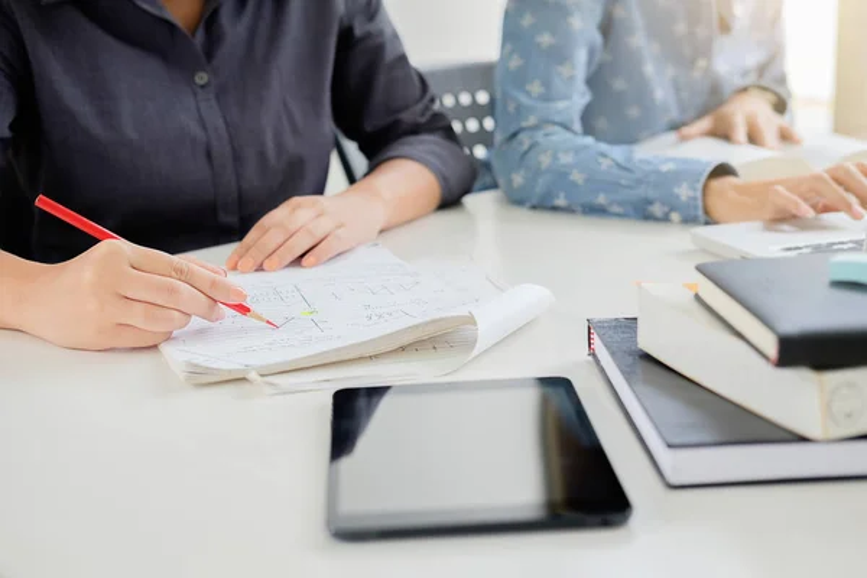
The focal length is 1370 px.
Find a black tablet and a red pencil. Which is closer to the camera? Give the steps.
Black tablet: at (467, 461), depth ≈ 68.3 cm
Red pencil: at (111, 236), depth ≈ 87.4 cm
Compare the depths: 68.3 < 87.4
Answer: black tablet
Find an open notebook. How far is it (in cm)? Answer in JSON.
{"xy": [354, 322], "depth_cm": 84.9}
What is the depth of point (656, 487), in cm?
67.3
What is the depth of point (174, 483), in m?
0.696
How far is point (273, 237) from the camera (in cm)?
99.0
